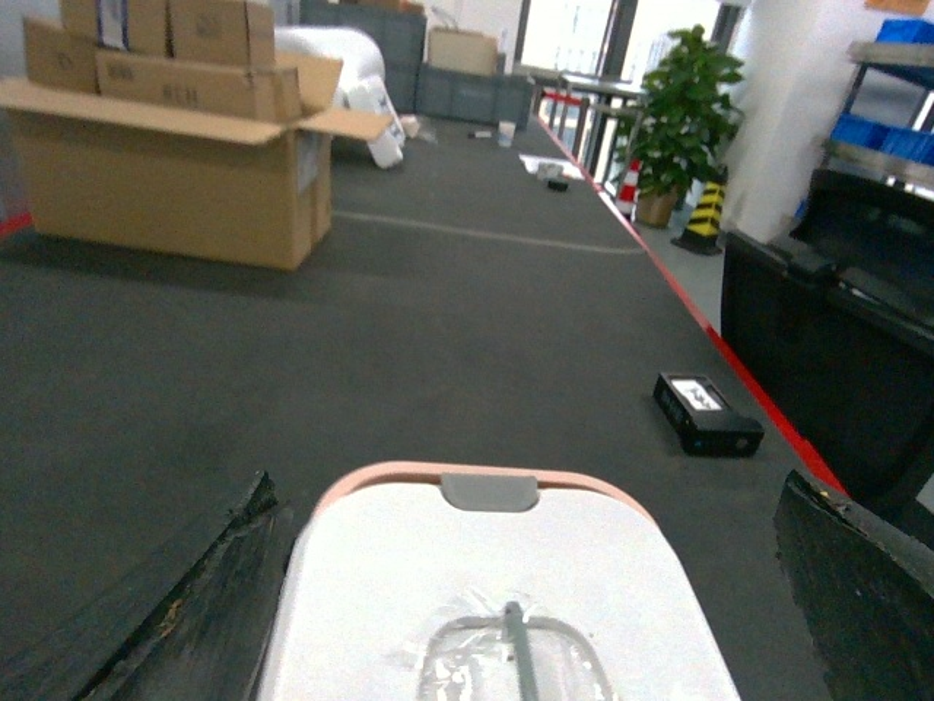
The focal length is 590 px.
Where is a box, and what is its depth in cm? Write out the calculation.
Pixel: (228, 32)
Edges: (172, 33), (273, 33)
Size in the image = 273 - 172 = 101 px
Actual size ≈ 16.1 cm
Distance from the camera = focal length * actual size / size in the image = 590 * 16.1 / 101 = 94.0 cm
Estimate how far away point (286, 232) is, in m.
1.01
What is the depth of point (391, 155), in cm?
177.8
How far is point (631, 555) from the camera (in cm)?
36.9
